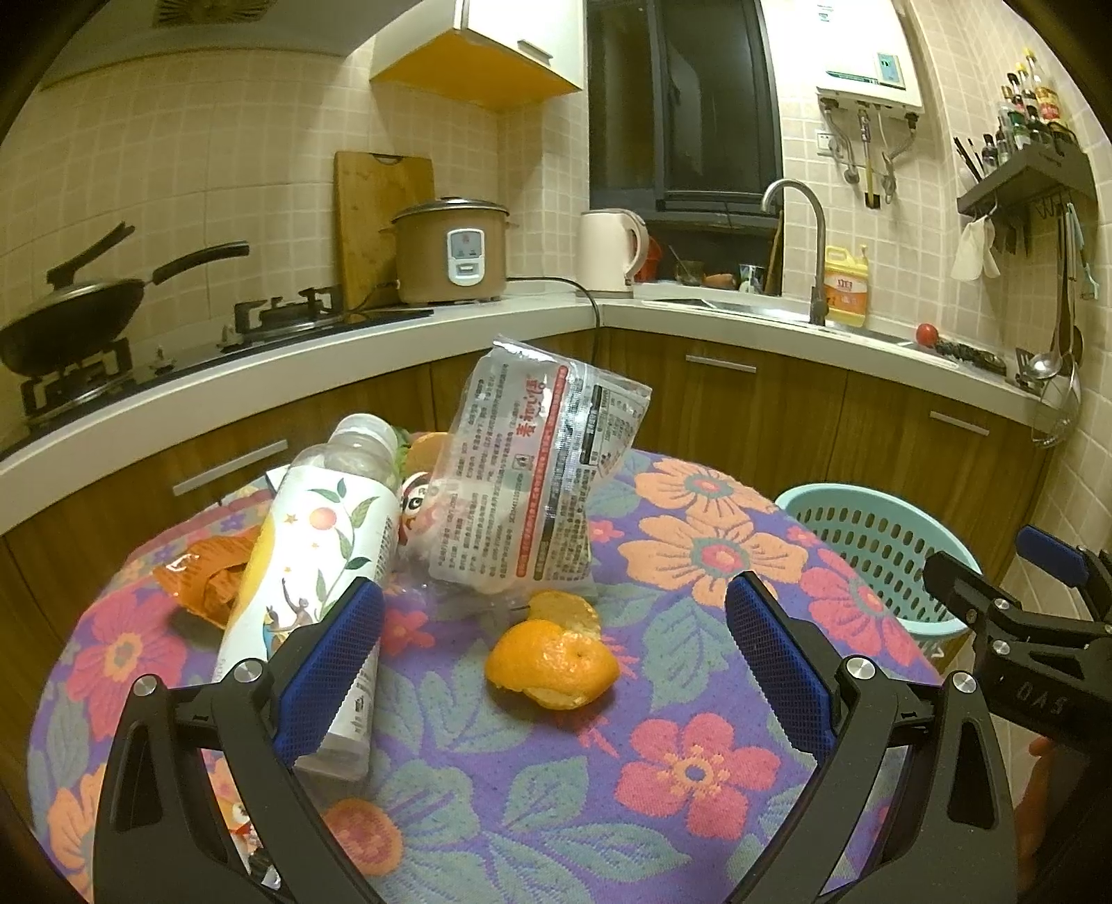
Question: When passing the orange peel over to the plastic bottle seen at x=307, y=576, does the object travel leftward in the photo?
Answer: yes

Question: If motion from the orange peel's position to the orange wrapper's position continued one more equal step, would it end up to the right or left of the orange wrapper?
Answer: left

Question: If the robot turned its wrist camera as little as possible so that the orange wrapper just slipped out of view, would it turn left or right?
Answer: right

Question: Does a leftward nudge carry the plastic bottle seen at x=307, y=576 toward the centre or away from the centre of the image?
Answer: away from the centre

